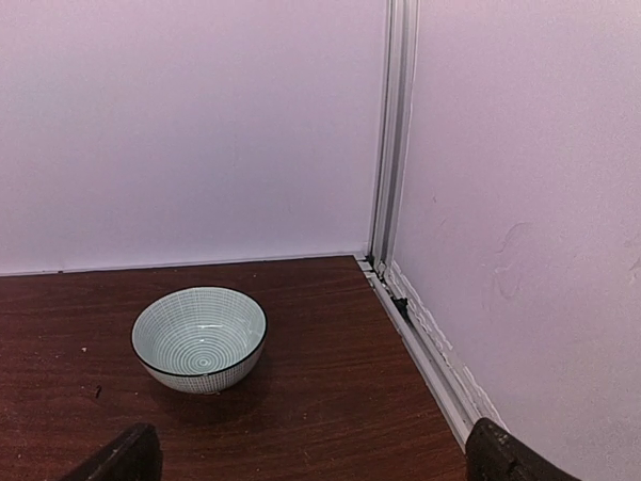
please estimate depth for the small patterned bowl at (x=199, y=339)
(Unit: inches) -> 12.1 in
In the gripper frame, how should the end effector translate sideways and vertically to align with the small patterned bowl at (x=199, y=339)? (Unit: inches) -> left by 3.8 in / down by 4.2 in
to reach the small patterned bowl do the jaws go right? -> no
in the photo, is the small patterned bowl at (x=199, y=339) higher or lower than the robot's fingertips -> higher
